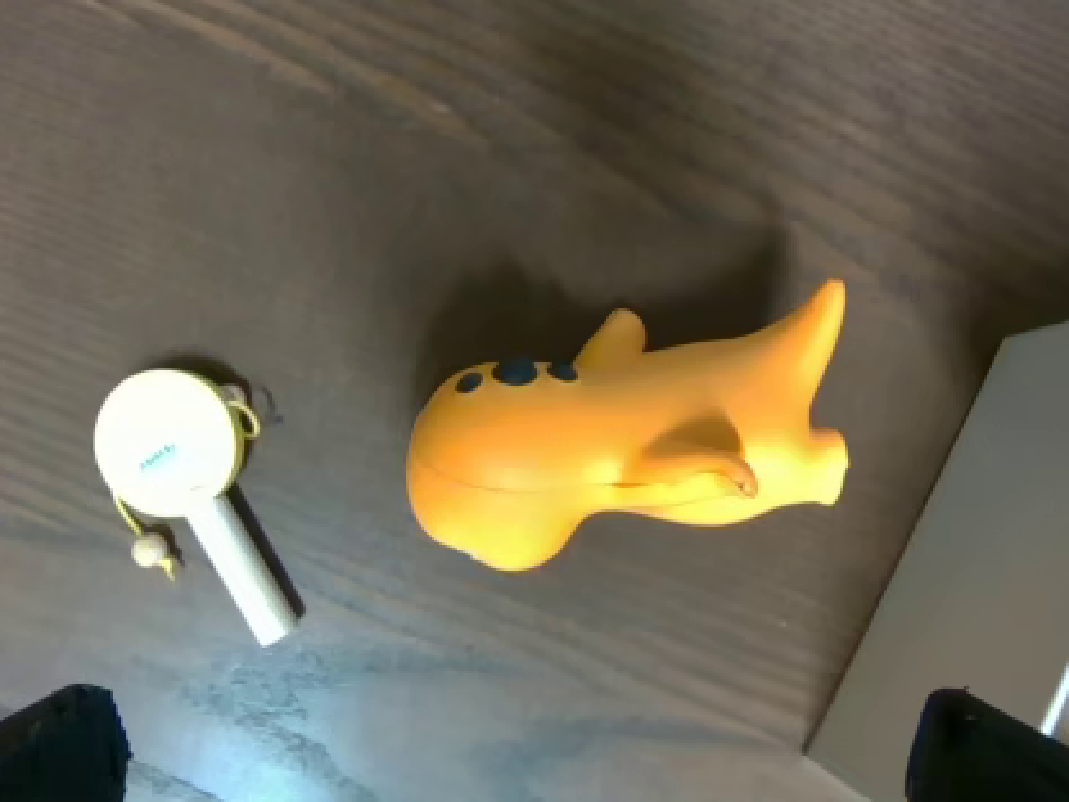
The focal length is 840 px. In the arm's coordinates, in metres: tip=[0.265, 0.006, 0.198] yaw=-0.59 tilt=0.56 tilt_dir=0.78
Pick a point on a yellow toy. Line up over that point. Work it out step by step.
Yellow toy: at (666, 435)
Where the gripper would land: (427, 580)
Error right in the image ≈ 0.068 m
Error up in the image ≈ 0.048 m
Image right, in the arm's axes = (cos(yaw), sin(yaw)) = (cos(-0.59), sin(-0.59)) = (0.831, -0.556)
Image up, in the arm's axes = (-sin(yaw), cos(yaw)) = (0.556, 0.831)
Move = error right × image right + error up × image up = 0.068 × (0.831, -0.556) + 0.048 × (0.556, 0.831) = (0.083, 0.002) m
Goal = tip + move = (0.265, 0.006) + (0.083, 0.002) = (0.348, 0.008) m
Length of the move = √(0.083² + 0.002²) = 0.083 m
Lined up before moving (within 0.02 m)? 0.083 ≥ 0.02, so no
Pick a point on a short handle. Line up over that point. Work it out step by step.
Short handle: at (250, 582)
Where the gripper would land: (427, 580)
Error right in the image ≈ -0.061 m
Error up in the image ≈ 0.000 m
Image right, in the arm's axes = (cos(yaw), sin(yaw)) = (cos(-0.59), sin(-0.59)) = (0.831, -0.556)
Image up, in the arm's axes = (-sin(yaw), cos(yaw)) = (0.556, 0.831)
Move = error right × image right + error up × image up = -0.061 × (0.831, -0.556) + 0.000 × (0.556, 0.831) = (-0.051, 0.034) m
Goal = tip + move = (0.265, 0.006) + (-0.051, 0.034) = (0.214, 0.040) m
Length of the move = √((-0.051)² + 0.034²) = 0.061 m
Lined up before moving (within 0.02 m)? 0.061 ≥ 0.02, so no
